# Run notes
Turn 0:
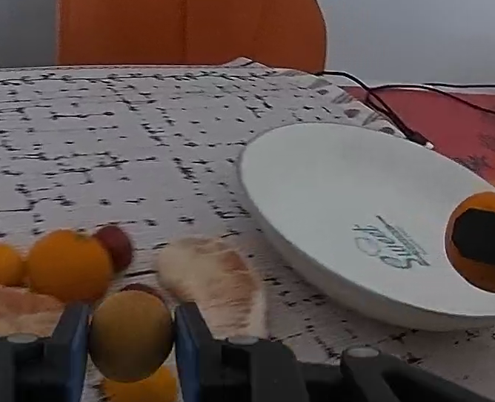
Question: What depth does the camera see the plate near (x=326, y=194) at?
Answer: 37.4 centimeters

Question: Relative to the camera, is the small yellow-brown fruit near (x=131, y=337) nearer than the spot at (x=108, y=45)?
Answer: Yes

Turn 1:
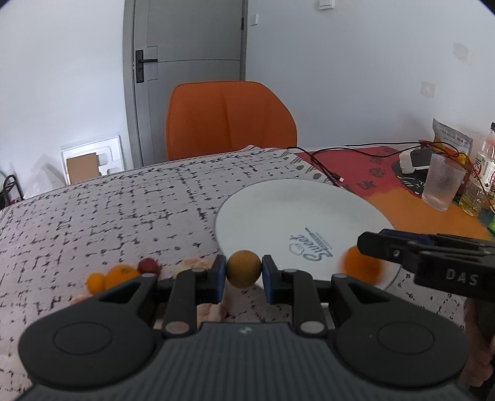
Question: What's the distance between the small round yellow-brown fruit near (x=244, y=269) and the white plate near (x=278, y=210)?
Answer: 17.6 centimeters

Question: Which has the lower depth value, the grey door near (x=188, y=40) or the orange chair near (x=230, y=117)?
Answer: The orange chair

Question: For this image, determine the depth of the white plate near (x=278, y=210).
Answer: 30.0 centimeters

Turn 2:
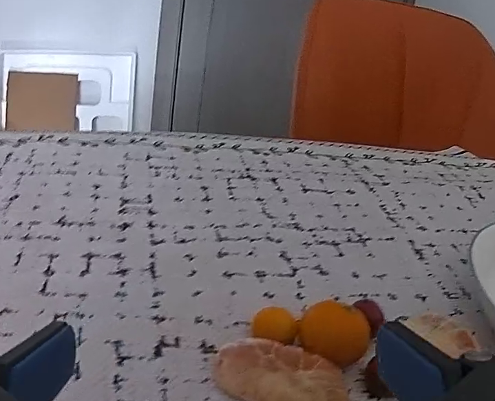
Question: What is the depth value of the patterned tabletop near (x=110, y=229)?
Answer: 35.3 centimeters

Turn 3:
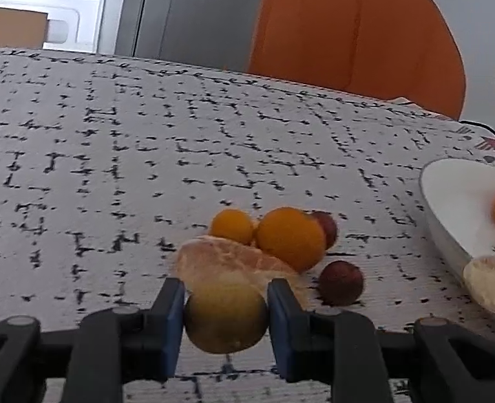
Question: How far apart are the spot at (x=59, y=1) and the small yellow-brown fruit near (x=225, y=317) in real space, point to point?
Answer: 163.6 centimeters

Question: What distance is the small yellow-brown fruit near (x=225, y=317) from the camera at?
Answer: 13.1 centimeters

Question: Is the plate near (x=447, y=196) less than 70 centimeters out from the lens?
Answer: Yes

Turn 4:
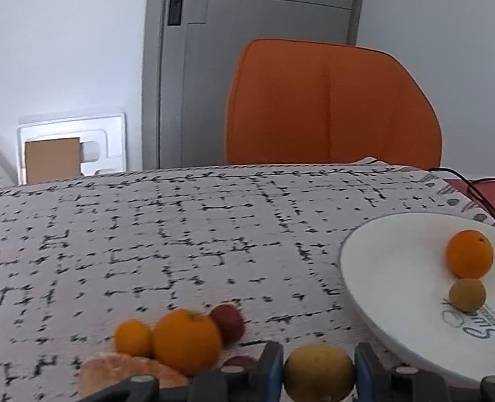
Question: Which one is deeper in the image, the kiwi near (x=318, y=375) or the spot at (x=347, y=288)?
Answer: The spot at (x=347, y=288)

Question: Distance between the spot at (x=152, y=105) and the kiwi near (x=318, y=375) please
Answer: 161.7 centimeters

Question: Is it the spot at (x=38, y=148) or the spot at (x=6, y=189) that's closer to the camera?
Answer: The spot at (x=6, y=189)

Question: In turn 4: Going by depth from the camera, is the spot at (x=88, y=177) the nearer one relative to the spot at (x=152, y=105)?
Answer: Yes

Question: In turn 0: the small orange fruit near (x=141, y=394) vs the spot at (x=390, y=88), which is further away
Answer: The spot at (x=390, y=88)

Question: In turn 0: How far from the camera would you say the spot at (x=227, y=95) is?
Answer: 50.2 centimeters

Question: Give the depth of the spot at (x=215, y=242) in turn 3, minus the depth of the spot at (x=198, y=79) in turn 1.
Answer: -119.2 centimeters

